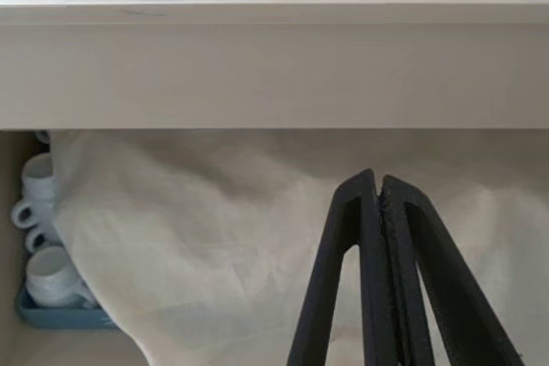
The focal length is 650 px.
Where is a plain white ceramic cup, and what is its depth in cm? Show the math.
Position in the image: (54, 281)
Edge pixels: (35, 252), (69, 306)
Span in pixels = √((69 − 35)² + (306 − 252)²) = 64 px
True span ≈ 8.1 cm
Distance from the camera = focal length × true span ÷ span in pixels = 650 × 8.1 ÷ 64 = 82.3 cm
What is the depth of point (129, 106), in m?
0.480
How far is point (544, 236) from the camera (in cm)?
71.1
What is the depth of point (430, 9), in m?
0.416
